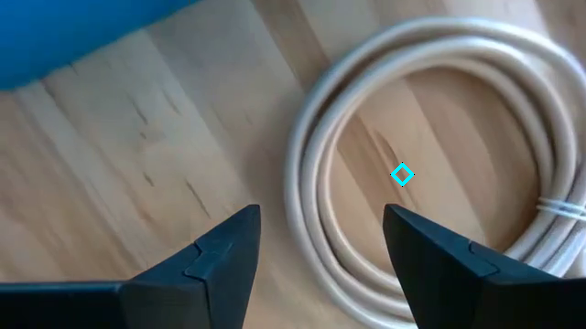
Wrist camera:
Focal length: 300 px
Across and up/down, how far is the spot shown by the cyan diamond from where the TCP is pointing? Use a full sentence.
Lining up the fingers on the spot shown by the cyan diamond means moving them 1.4 inches right and 0.1 inches up.
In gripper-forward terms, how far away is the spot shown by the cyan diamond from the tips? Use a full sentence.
The approach depth from the fingertips to the spot shown by the cyan diamond is about 1.1 inches.
